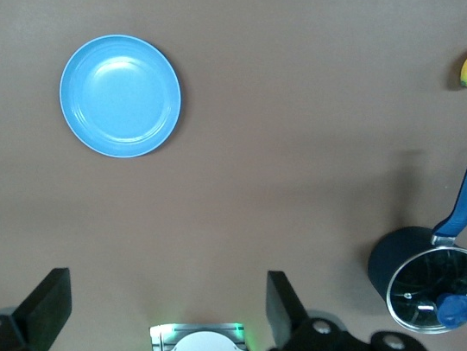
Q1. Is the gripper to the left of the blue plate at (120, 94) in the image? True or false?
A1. false

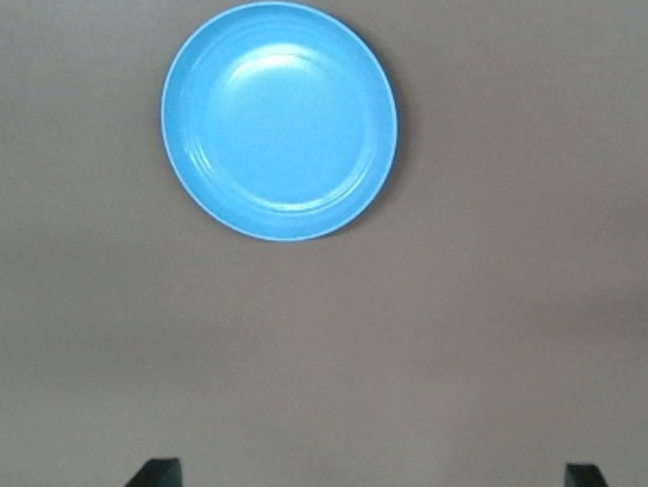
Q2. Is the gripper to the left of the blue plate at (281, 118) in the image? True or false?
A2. false

